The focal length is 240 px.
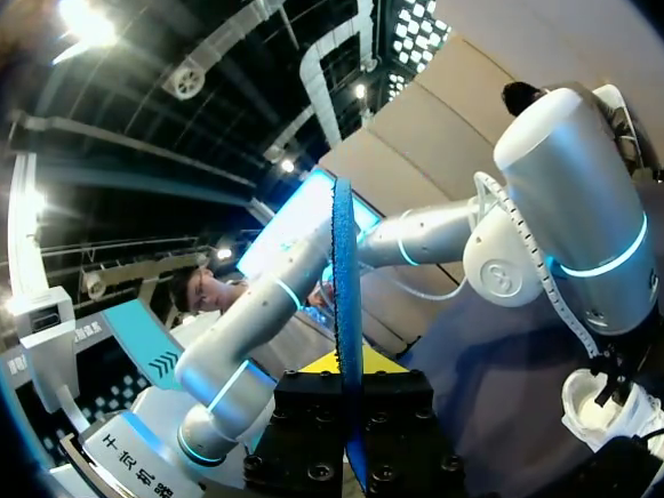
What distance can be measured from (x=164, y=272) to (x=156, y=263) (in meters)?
0.382

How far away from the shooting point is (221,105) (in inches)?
157.31

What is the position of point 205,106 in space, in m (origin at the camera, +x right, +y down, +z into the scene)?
(-2.605, -2.847, 3.725)

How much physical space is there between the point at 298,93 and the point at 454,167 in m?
4.798

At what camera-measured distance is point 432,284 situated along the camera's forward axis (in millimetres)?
1927

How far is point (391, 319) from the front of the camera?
7.002 feet

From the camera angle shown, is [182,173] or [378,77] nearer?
[182,173]

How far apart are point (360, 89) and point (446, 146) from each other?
490.0cm

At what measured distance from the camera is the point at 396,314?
2100 mm

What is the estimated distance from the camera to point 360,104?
227.64 inches

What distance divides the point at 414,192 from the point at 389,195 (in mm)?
255

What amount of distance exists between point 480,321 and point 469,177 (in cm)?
190.0

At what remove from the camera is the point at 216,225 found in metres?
6.783

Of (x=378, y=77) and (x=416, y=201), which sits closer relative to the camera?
(x=416, y=201)

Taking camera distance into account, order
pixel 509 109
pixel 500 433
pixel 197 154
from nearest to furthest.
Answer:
pixel 500 433 < pixel 509 109 < pixel 197 154

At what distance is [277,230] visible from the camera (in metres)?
1.869

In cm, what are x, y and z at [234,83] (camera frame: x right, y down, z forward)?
(-199.3, -325.0, 365.5)

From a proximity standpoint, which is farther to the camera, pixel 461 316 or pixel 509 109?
pixel 509 109

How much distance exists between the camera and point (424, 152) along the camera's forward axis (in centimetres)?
205.7

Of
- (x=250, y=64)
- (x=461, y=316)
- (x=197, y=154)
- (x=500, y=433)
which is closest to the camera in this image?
(x=500, y=433)

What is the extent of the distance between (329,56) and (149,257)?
6686 mm

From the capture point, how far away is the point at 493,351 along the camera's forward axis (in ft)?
1.566

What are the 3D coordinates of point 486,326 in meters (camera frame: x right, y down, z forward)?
(0.450, 0.225, 0.576)
